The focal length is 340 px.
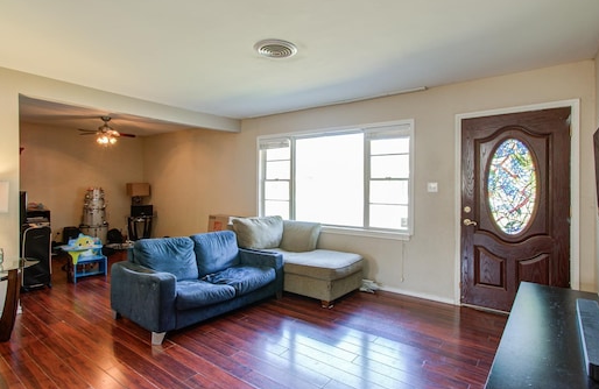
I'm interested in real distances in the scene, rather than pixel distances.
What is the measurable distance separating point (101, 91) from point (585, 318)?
16.3 feet

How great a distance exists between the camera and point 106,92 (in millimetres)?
4165

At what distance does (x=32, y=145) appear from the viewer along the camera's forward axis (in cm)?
644

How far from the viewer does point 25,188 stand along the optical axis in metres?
6.39

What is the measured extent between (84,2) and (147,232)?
20.7 ft

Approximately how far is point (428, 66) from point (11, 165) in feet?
14.1

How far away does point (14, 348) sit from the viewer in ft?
9.14

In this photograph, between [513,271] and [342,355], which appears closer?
[342,355]

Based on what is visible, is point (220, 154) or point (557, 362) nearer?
point (557, 362)

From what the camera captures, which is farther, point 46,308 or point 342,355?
point 46,308

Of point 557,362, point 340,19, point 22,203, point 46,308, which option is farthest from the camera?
point 22,203

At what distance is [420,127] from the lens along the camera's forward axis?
4.03 metres

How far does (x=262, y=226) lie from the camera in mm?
4569

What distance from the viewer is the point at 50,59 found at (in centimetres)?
307

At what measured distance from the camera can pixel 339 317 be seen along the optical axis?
351 centimetres

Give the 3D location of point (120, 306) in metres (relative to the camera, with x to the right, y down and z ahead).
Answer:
(-1.73, 1.09, 3.29)

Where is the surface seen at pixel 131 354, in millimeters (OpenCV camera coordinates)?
(-1341, 1274, 2711)

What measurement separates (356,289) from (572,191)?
2.48 m

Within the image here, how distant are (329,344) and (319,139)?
297 centimetres

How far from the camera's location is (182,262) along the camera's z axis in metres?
3.46

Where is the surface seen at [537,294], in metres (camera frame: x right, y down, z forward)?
(1.73, 0.72, 2.47)

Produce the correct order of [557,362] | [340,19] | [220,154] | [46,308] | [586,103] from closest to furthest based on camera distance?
[557,362] → [340,19] → [586,103] → [46,308] → [220,154]

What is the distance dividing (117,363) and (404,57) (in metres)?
3.43
